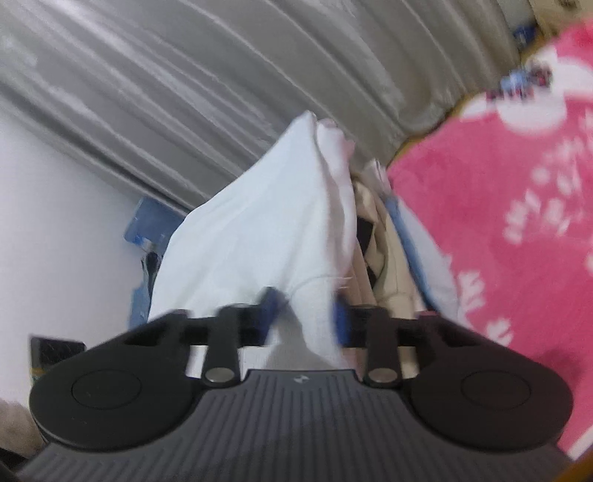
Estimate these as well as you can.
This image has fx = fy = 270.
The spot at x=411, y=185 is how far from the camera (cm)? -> About 33.2 cm
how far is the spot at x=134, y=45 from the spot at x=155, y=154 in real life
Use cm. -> About 53.2 cm
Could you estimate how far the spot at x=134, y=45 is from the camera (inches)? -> About 30.7 in
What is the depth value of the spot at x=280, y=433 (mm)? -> About 41 mm
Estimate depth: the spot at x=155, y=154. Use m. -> About 1.110 m
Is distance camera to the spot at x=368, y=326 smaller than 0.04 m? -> Nope
